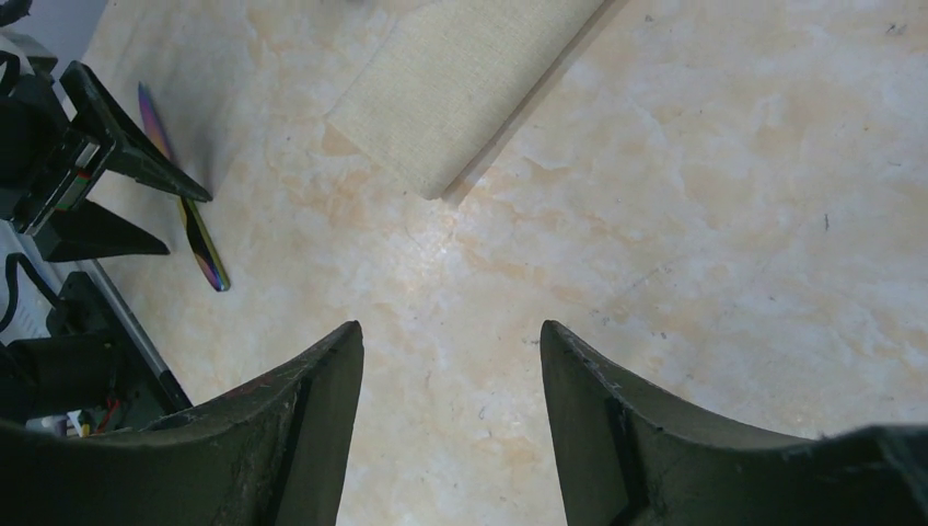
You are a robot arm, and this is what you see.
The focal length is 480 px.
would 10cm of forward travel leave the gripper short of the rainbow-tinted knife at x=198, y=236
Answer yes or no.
Yes
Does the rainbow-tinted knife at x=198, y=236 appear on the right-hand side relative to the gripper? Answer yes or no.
No
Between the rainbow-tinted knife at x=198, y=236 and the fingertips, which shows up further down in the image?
The fingertips
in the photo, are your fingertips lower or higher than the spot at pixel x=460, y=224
Lower
